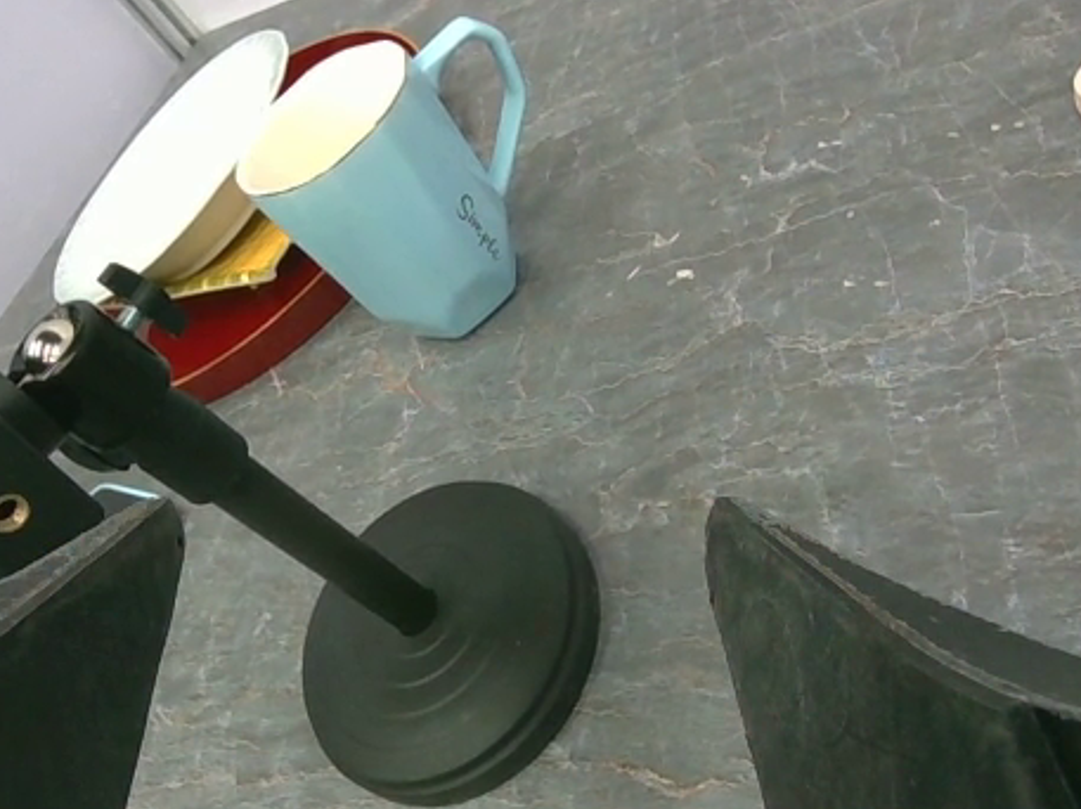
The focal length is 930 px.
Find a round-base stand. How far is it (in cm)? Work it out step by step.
Position in the image: (436, 715)
Opposite edges: (355, 782), (551, 506)
Size in pixels = sqrt((551 - 355)^2 + (782 - 506)^2) = 339 px
Actual size ≈ 10.9 cm
Depth = focal length * actual size / size in pixels = 930 * 10.9 / 339 = 29.9 cm
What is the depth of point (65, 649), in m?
0.105
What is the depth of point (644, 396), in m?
0.337
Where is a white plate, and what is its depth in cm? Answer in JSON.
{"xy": [188, 223], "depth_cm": 47.2}
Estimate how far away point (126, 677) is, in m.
0.124
